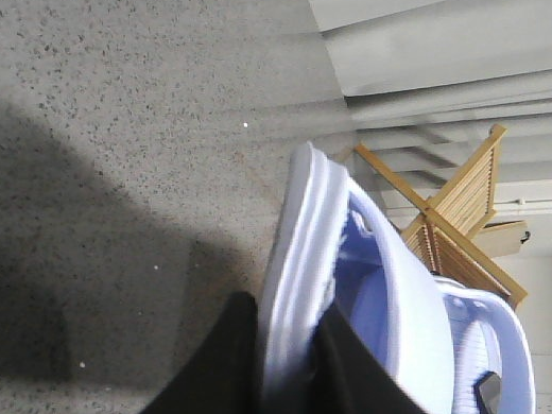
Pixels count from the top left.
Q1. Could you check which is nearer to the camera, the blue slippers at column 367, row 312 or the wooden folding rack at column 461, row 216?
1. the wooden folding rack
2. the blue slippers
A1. 2

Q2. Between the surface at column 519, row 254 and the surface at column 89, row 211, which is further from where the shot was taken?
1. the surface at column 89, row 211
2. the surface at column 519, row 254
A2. 2

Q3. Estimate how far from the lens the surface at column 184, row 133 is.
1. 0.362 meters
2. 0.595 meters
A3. 1

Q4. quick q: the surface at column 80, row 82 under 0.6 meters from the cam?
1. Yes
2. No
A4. 1

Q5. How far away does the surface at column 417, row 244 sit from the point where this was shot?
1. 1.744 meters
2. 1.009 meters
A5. 2

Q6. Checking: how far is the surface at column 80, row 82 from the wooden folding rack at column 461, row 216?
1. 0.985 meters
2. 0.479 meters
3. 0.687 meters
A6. 1

